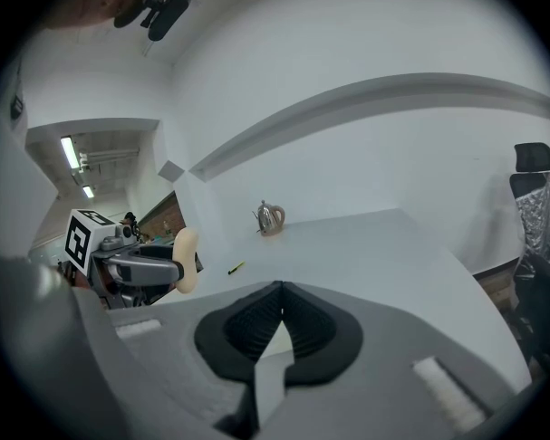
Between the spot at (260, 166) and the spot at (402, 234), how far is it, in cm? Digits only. 94.1
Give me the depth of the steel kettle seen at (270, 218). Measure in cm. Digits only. 89.0
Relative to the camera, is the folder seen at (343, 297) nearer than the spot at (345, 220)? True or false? Not found
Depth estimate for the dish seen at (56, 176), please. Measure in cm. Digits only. No dish in this image
